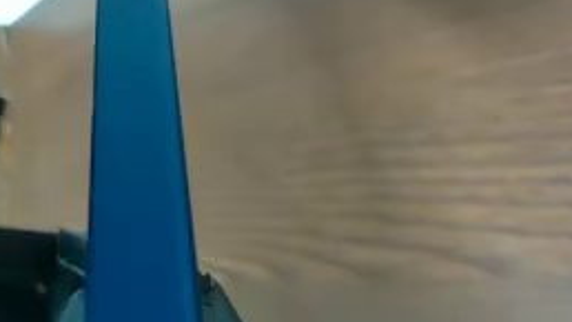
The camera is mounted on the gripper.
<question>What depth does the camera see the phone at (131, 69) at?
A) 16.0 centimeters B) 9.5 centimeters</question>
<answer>B)</answer>
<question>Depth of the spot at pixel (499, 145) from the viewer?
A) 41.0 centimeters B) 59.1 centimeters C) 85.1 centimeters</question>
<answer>A)</answer>
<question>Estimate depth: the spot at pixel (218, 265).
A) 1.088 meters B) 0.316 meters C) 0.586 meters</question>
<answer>C)</answer>
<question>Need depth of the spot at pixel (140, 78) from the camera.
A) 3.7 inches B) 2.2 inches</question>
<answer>A)</answer>
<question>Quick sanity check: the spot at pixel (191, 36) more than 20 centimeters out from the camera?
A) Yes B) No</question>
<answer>A)</answer>
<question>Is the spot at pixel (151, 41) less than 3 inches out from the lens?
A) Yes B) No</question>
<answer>B)</answer>
